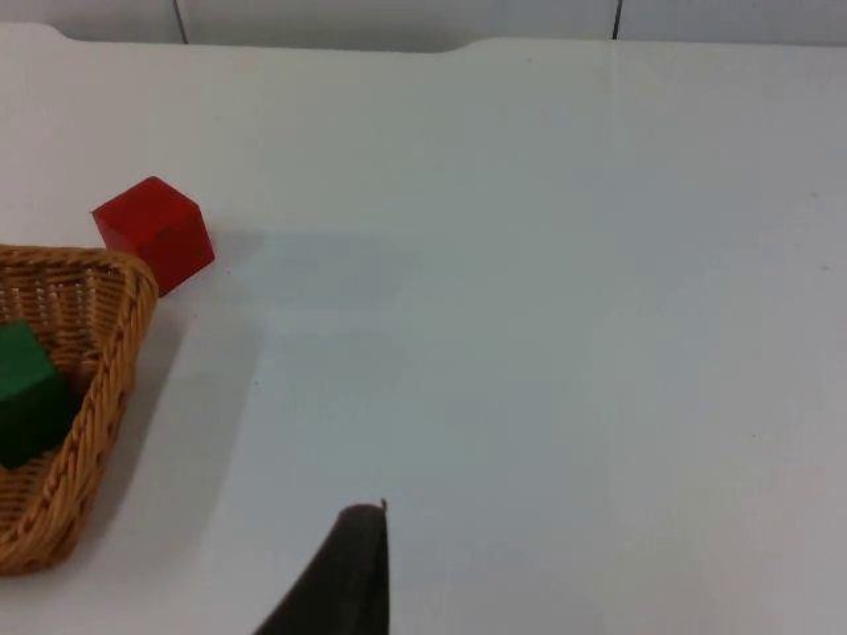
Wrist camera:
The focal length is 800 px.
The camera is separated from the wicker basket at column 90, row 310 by 19.0 in.
